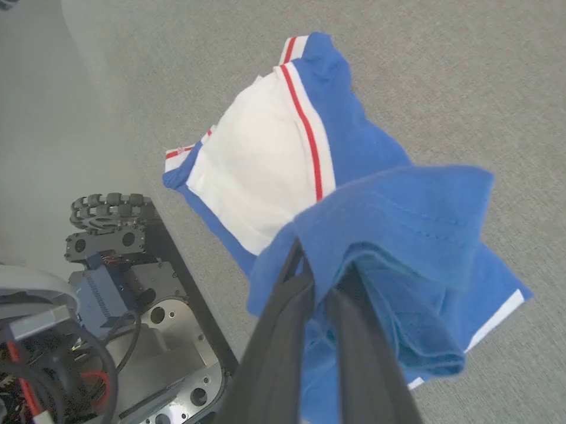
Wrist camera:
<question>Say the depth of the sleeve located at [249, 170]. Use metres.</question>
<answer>0.230m</answer>
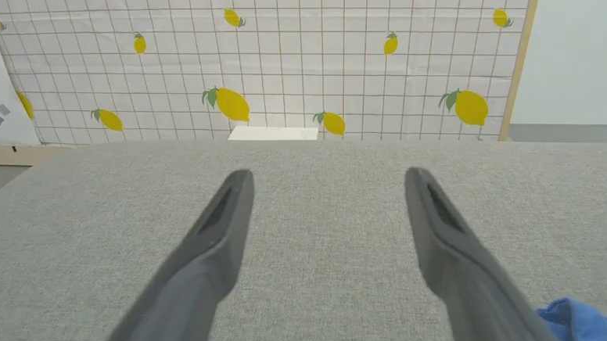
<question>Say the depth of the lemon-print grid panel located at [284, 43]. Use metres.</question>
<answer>0.913m</answer>
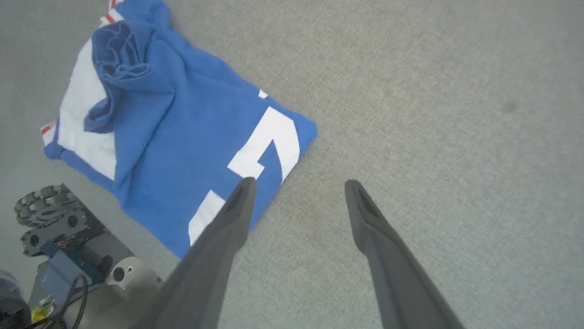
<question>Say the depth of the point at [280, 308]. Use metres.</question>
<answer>0.186m</answer>
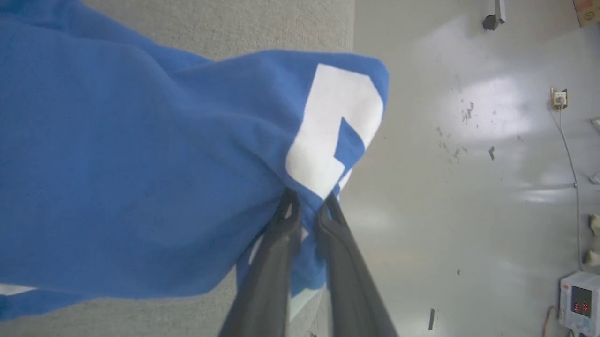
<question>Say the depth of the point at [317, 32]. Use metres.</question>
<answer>0.212m</answer>
